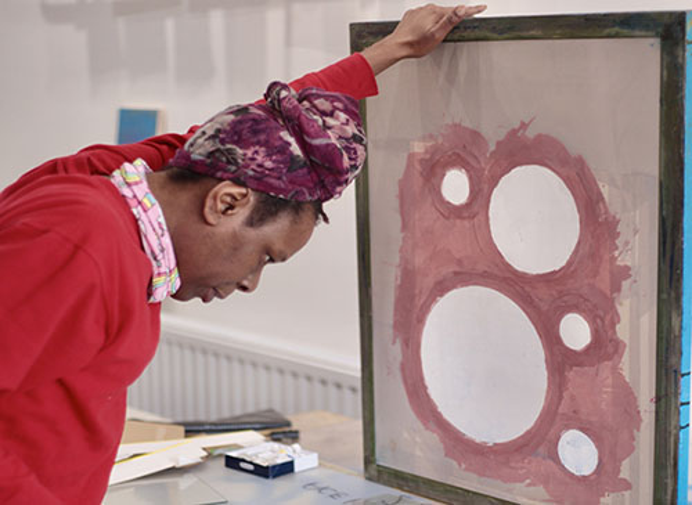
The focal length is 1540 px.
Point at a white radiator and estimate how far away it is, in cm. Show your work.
Pixel: (235, 378)
Opposite edges: (144, 372), (357, 389)
Span in the image = sqrt((357 - 144)**2 + (389 - 372)**2) = 214 px
Real span ~ 55.4 cm
Depth = focal length * real span / span in the image = 1540 * 55.4 / 214 = 398.7 cm
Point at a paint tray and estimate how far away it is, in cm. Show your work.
Pixel: (271, 460)
Opposite edges: (226, 460), (317, 460)
Span in the image = 317 - 226 = 91 px
Real span ~ 15.3 cm
Depth = focal length * real span / span in the image = 1540 * 15.3 / 91 = 258.9 cm
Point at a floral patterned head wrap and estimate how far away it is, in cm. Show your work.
Pixel: (283, 144)
Opposite edges: (176, 152), (364, 140)
Span in the image = sqrt((364 - 176)**2 + (152 - 140)**2) = 188 px
Real span ~ 24.8 cm
Depth = focal length * real span / span in the image = 1540 * 24.8 / 188 = 203.1 cm
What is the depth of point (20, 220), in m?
1.895
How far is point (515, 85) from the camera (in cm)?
224.9
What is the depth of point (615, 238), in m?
2.177
